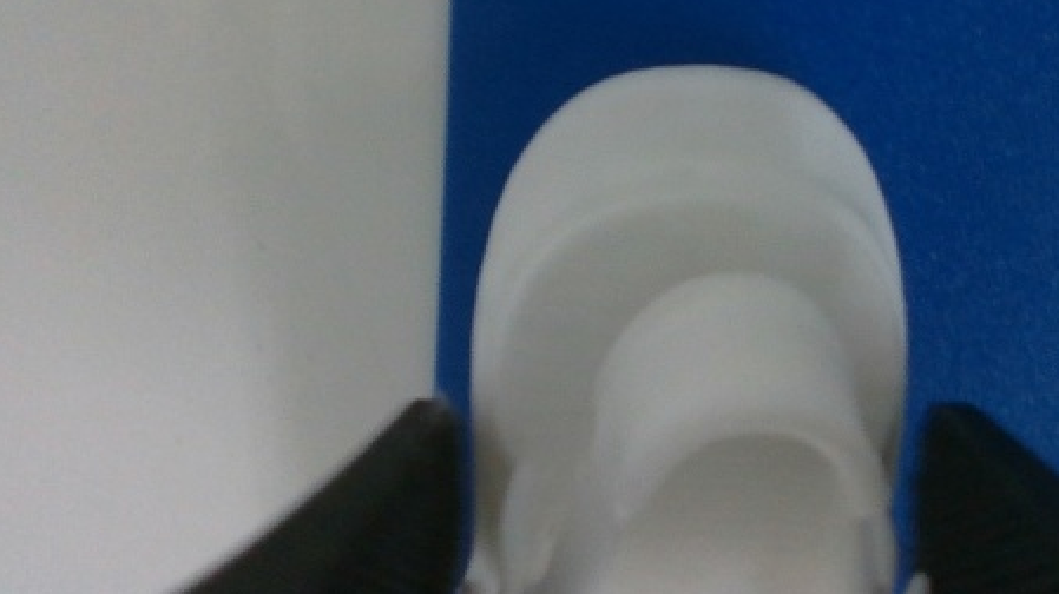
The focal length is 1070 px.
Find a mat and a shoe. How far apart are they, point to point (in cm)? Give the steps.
Mat: at (1053, 60), depth ≈ 11.9 cm
Shoe: at (685, 272), depth ≈ 11.7 cm
Offset in the image plane ≈ 4.7 cm
Depth offset = 11.9 − 11.7 = 0.2 cm
Distance = √(offset in the image plane² + depth offset²) = √(4.7² + 0.2²) = 4.7 cm
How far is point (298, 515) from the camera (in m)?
0.088
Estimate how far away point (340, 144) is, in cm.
12.6
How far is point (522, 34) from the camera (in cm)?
12.0
